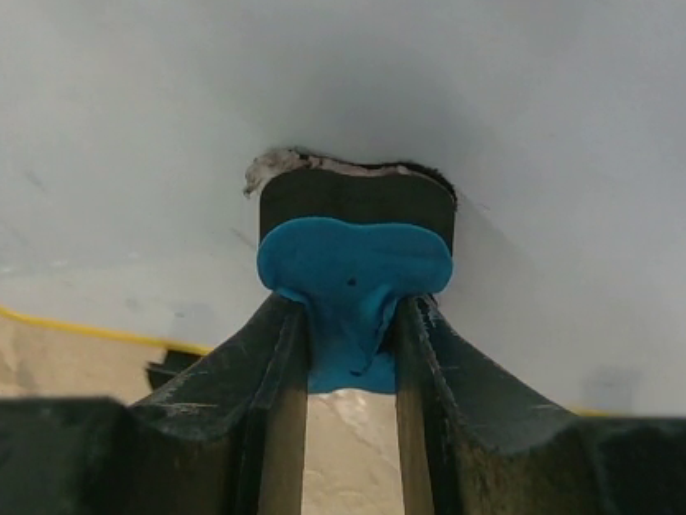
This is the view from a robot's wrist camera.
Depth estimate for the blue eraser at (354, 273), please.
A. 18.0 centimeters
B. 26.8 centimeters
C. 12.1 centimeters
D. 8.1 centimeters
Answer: C
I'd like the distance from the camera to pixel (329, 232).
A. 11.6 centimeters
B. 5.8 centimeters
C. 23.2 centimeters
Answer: A
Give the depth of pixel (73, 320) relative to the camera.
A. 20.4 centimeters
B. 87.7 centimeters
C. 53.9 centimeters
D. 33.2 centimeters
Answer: A
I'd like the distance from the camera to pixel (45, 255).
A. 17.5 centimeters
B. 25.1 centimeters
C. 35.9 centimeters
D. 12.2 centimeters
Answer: A
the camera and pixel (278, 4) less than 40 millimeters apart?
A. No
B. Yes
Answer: A
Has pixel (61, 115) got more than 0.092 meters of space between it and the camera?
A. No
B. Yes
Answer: B
